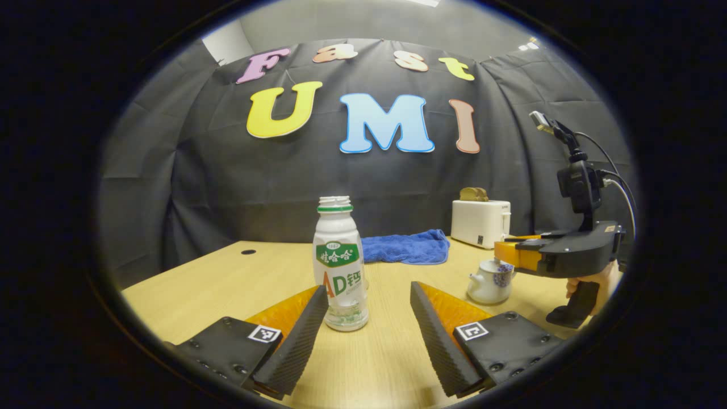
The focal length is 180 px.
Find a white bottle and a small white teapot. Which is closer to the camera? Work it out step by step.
White bottle: at (339, 267), depth ≈ 18.9 cm
Small white teapot: at (488, 281), depth ≈ 22.4 cm
Comparison: 18.9 < 22.4
Closer to the camera: white bottle
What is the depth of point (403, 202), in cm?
69.8
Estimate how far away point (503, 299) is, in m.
0.21
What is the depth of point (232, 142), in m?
0.64
